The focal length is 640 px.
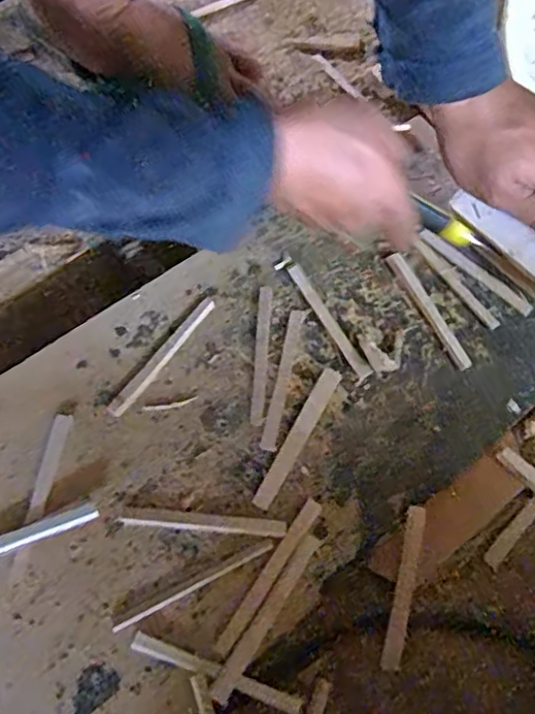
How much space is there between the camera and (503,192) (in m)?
0.362

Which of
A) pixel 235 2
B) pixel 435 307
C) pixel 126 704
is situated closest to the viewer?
pixel 126 704

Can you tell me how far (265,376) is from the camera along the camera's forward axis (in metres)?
0.399

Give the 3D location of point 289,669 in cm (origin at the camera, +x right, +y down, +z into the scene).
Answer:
(1.3, 16.4, 34.5)

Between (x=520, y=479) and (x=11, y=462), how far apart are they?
29.7 cm

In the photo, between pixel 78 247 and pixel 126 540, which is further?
pixel 78 247

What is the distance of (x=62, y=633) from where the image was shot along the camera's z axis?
35.1 cm

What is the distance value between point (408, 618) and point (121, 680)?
0.512ft

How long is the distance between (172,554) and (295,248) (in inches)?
8.17

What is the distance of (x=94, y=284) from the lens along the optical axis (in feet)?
1.480

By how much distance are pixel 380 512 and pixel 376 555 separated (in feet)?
0.079

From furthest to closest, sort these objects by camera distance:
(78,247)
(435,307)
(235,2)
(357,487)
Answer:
(235,2) → (78,247) → (435,307) → (357,487)

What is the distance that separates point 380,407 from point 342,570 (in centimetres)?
9.8

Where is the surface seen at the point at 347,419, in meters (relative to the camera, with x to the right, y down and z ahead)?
(0.051, 0.038, 0.390)

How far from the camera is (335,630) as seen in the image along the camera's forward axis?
1.162ft

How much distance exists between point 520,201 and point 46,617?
348 millimetres

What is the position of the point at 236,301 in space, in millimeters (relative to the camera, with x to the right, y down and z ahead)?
(-19, -37, 418)

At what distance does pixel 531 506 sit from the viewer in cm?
37.5

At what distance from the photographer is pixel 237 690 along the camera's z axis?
33.6 cm

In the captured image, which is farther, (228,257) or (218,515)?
(228,257)

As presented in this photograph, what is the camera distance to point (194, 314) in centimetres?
41.4

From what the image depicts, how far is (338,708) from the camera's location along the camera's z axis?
0.345 metres

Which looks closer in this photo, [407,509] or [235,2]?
[407,509]
